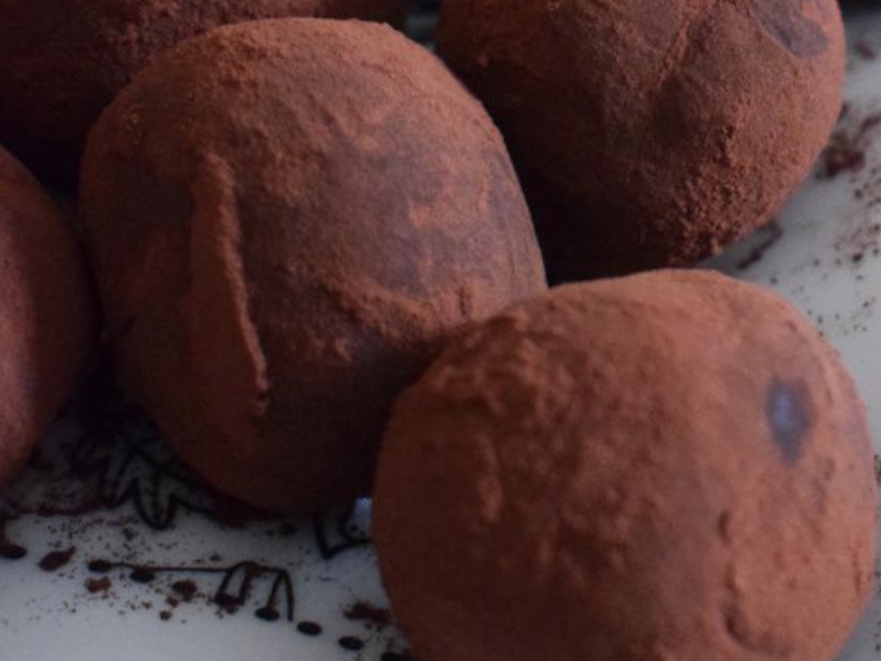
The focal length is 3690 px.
Prompt: Between the surface at <153, 215> and the chocolate truffle seen at <629, 515>, how far is it?
Response: 3.6 centimeters

Prompt: what is distance of the chocolate truffle seen at <629, 515> to the camera
Response: Roughly 20.6 centimeters from the viewpoint.

Prompt: How far off is the surface at <510, 563> from whoever took this picture?
Response: It's about 20.6 centimeters away.

Prompt: I need the actual distance from the surface at <791, 77> to the surface at <510, 563>, not the on-screen one.
Response: About 4.1 centimeters.

Prompt: Depth of the surface at <791, 77> from the viewer?
Response: Depth: 23.4 centimeters.

